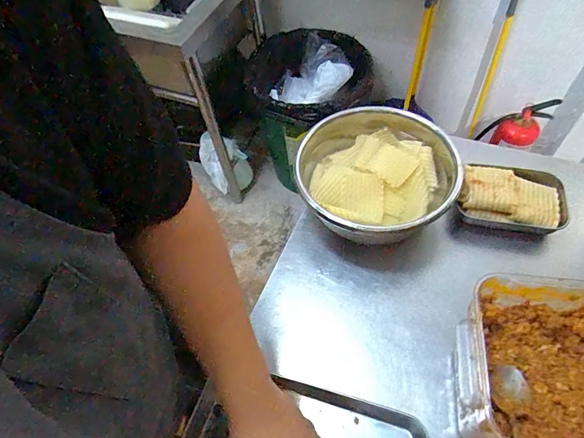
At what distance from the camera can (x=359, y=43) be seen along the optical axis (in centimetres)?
139.8

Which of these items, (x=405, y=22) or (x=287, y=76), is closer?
(x=405, y=22)

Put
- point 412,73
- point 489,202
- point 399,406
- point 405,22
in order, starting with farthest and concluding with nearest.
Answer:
point 412,73
point 405,22
point 489,202
point 399,406

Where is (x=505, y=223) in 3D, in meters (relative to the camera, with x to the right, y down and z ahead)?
(0.353, 0.008, 0.626)

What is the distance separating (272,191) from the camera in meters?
1.67

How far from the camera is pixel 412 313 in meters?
0.59

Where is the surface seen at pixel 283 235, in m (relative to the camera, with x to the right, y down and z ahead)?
(-0.033, 0.066, 1.559)

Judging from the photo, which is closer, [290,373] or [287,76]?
[290,373]

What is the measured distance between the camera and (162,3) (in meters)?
1.40

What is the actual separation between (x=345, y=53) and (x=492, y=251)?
0.94 m

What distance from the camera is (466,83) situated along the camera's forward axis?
1.57m

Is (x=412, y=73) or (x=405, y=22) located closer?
(x=405, y=22)

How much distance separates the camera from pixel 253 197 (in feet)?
5.49

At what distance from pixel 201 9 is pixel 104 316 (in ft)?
4.49

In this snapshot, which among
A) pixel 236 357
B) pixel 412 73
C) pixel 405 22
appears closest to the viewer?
pixel 236 357

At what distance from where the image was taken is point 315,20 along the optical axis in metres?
1.38

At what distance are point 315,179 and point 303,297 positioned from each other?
0.20m

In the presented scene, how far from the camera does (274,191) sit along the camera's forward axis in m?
1.66

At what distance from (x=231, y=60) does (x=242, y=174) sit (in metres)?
0.44

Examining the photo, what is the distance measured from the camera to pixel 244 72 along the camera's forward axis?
1546mm

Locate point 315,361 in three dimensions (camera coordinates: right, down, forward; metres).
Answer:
(0.035, 0.214, 0.576)

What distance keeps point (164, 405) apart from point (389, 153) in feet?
1.75

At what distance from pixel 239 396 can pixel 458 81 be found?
1.57 m
